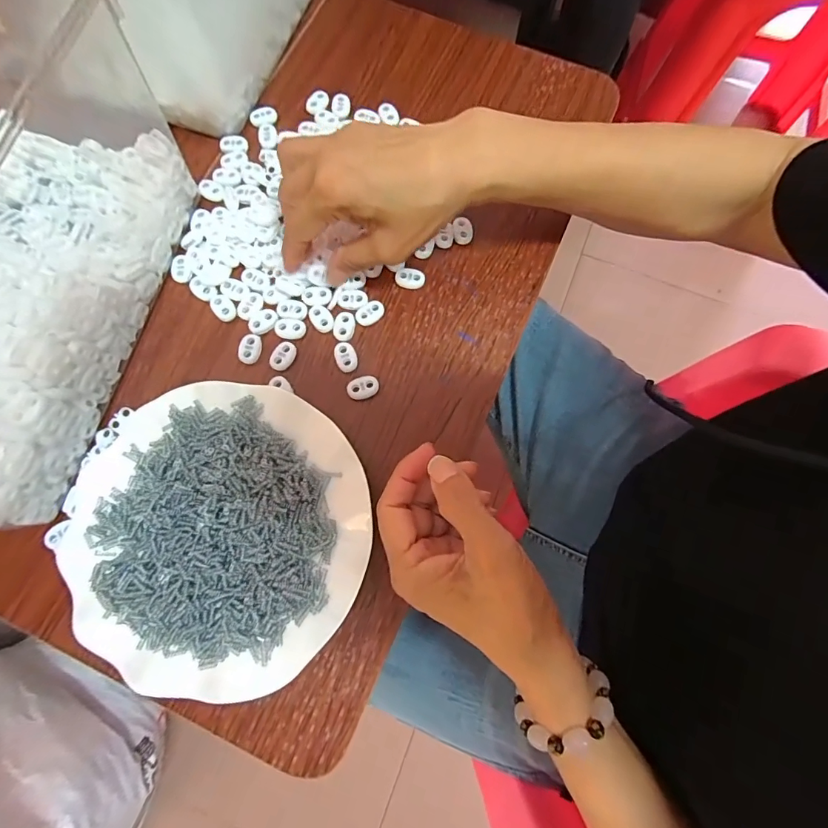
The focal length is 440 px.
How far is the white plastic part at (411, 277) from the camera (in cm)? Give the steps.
Edge pixels: (394, 278), (425, 278)
True size ≈ 2.4 cm
Size in pixels = 425 - 394 = 31 px
Depth = focal length · true size / size in pixels = 440 · 2.4 / 31 = 34.1 cm
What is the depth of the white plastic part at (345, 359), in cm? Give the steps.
Edge pixels: (346, 342), (346, 373)
True size ≈ 2.3 cm
Size in pixels = 373 - 342 = 31 px
Depth = focal length · true size / size in pixels = 440 · 2.3 / 31 = 32.6 cm
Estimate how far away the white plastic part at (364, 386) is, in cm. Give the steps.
Edge pixels: (346, 388), (379, 388)
True size ≈ 2.4 cm
Size in pixels = 379 - 346 = 33 px
Depth = focal length · true size / size in pixels = 440 · 2.4 / 33 = 32.0 cm
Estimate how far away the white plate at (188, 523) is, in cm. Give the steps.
Edge pixels: (44, 543), (372, 543)
True size ≈ 21.2 cm
Size in pixels = 372 - 44 = 328 px
Depth = focal length · true size / size in pixels = 440 · 21.2 / 328 = 28.4 cm
